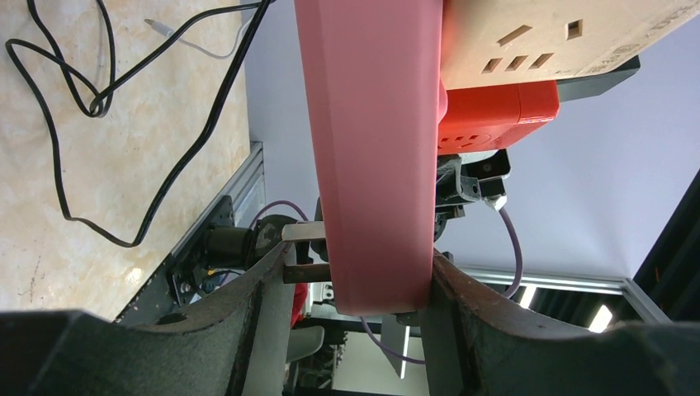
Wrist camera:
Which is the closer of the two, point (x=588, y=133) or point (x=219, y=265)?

Point (x=219, y=265)

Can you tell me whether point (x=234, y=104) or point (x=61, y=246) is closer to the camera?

Point (x=61, y=246)

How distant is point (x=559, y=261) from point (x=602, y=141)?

Approximately 308 mm

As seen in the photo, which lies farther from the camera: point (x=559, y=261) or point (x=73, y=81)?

Point (x=559, y=261)

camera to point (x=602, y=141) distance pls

Approximately 700 mm

